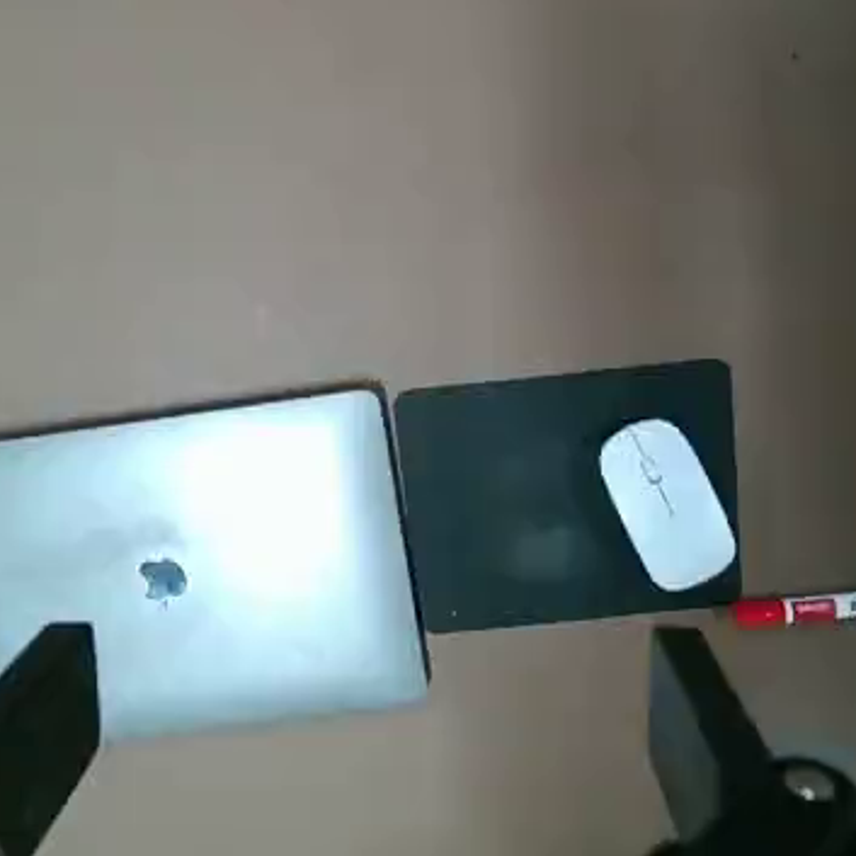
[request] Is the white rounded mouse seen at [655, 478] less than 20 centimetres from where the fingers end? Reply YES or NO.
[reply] NO
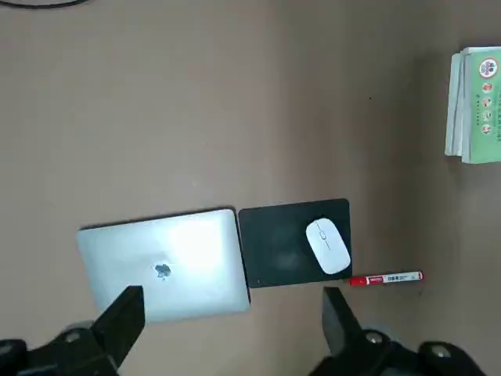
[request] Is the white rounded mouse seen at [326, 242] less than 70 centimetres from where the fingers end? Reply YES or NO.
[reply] YES
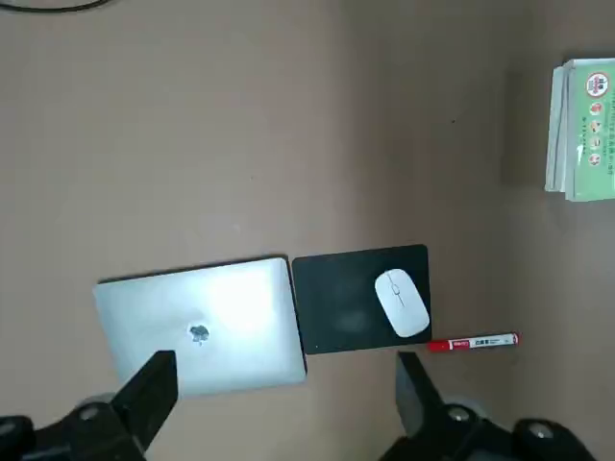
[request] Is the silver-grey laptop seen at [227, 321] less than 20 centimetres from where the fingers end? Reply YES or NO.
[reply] NO
